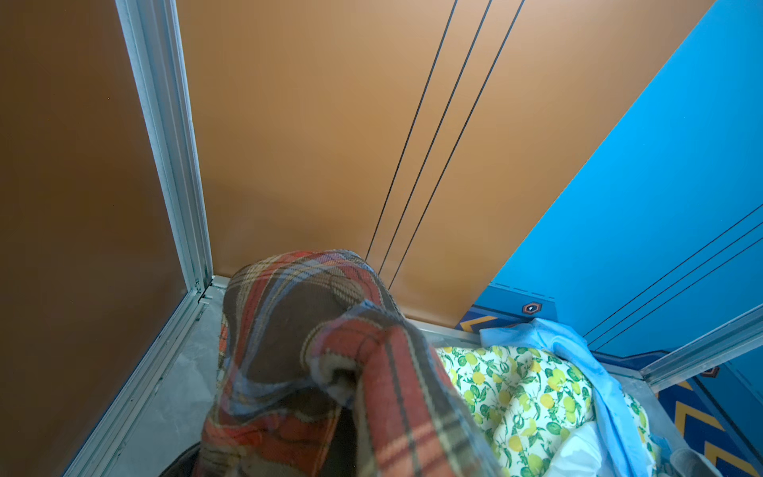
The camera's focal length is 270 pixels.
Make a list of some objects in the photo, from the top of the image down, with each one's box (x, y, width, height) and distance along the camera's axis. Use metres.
light blue cloth: [480, 318, 171, 159], 0.469 m
lemon print fabric: [436, 346, 220, 131], 0.473 m

